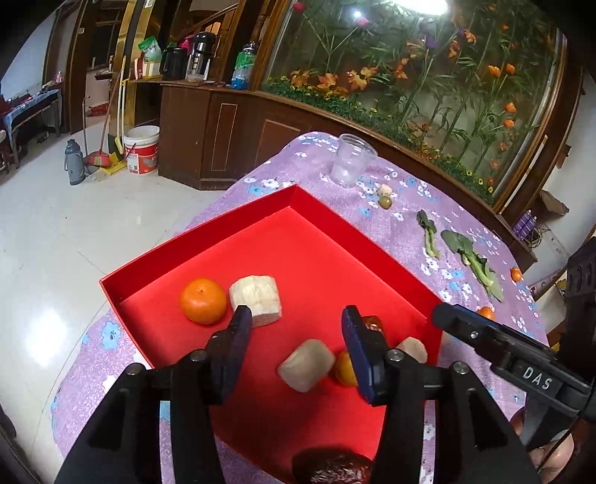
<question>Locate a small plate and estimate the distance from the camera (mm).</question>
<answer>I'd need a view that shows the small plate, and this one doesn't.</answer>
<question>the surface at <290, 120> vs the small orange fruit seen at <345, 369>, which is further away</question>
<answer>The surface at <290, 120> is further away.</answer>
<question>What is the distance between the camera and the pale banana chunk seen at <256, 300>?</question>
<answer>Approximately 152 mm.</answer>
<question>Based on this photo, what's the distance between the surface at <346, 162> and the surface at <154, 169>?</question>
<answer>Roughly 1690 mm in a straight line.</answer>
